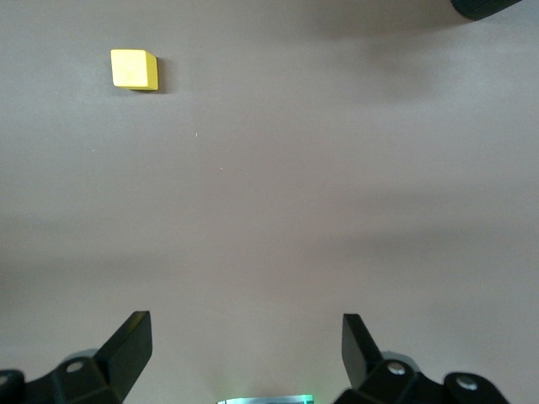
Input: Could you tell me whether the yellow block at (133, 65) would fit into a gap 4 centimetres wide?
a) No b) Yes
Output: a) No
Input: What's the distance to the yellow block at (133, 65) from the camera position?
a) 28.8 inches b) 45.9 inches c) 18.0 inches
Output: c) 18.0 inches
